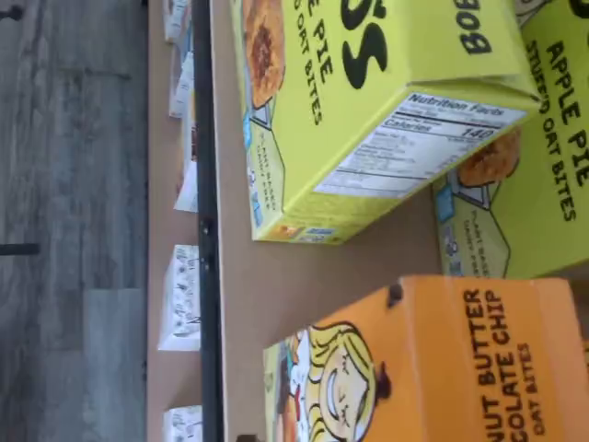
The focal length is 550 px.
Measured point to point, the spot at pixel column 301, row 411 and the orange box at column 433, row 363 are 8.7 centimetres apart.
Between the green box at column 368, row 100 and the spot at pixel column 490, row 425, the one that comes first in depth is the spot at pixel column 490, row 425.
From the look of it, the orange box at column 433, row 363 is 12.5 centimetres from the camera.
